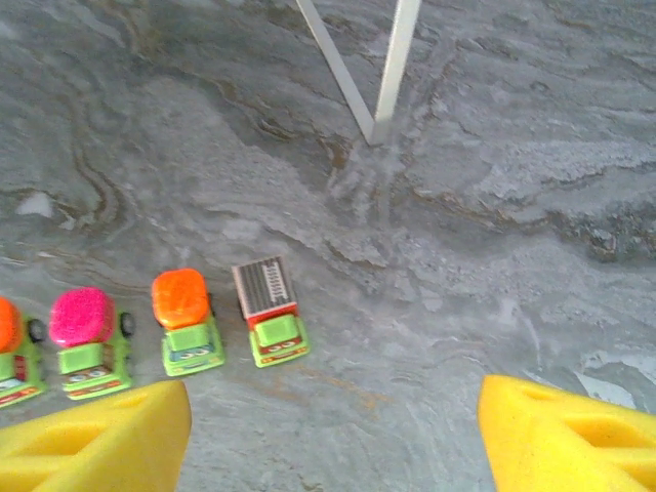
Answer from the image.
[request] Quick one: pixel [139, 343] or pixel [474, 44], which is farther out from the camera?
[reply] pixel [474, 44]
[request] Pixel [139, 343] from pixel [173, 364], distance? Answer in cm. Leave out the unit.
[reply] 3.4
[request] Find the depth of pixel [330, 470]. Answer in cm. Leave out the unit.
[reply] 20.0
[request] Calculate the distance from pixel [474, 44] to pixel [253, 294]. Answer in cm. Leave out the unit.
[reply] 28.7
[request] Which is nearest the camera out of pixel [253, 294] and pixel [563, 283]?
[reply] pixel [253, 294]
[request] Given pixel [491, 169] and pixel [173, 364], return the one closer to the camera.
[reply] pixel [173, 364]
[request] How much distance lies between pixel [563, 283] and pixel [491, 169], point to point? Answer in cm. Leave out the unit.
[reply] 9.0
